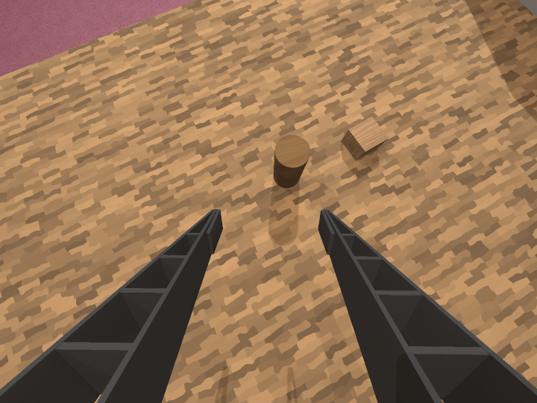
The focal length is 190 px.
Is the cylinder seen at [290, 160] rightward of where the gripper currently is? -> Yes.
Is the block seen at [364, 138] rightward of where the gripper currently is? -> Yes.
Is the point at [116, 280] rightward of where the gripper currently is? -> No.
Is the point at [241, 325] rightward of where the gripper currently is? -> No.
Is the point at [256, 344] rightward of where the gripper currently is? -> No.
